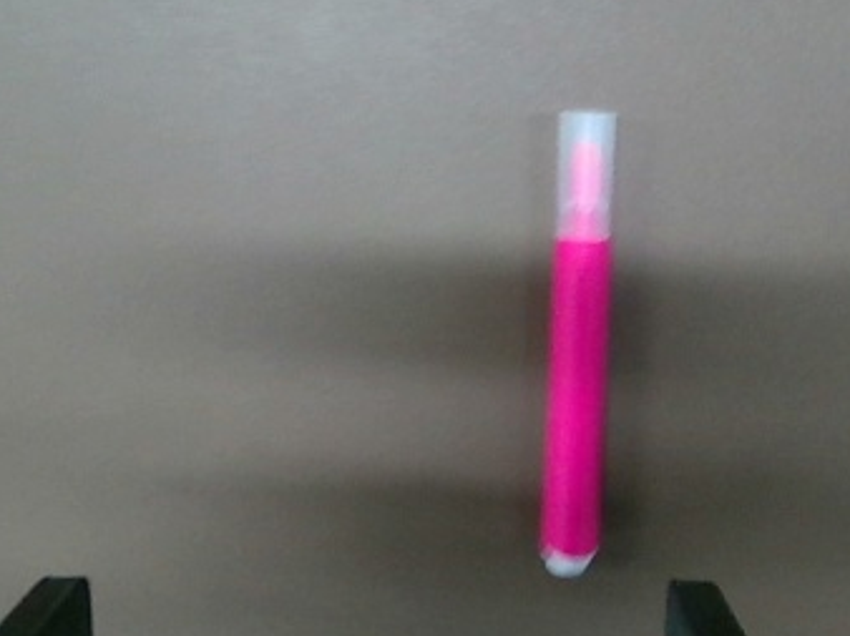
the pink marker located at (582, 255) lateral offset from jaws	right: 4.9 centimetres
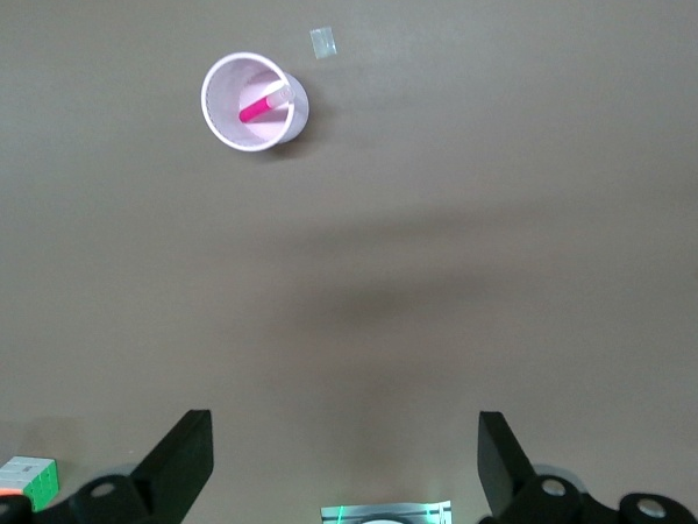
the pink marker lateral offset from jaws	left: 7.8 centimetres
